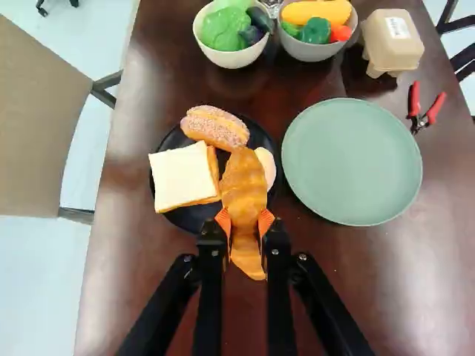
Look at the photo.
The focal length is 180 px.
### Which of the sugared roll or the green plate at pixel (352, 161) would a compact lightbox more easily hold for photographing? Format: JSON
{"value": "the sugared roll"}

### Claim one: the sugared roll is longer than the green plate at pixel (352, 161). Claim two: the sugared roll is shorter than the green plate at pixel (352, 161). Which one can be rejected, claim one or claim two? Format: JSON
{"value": "claim one"}

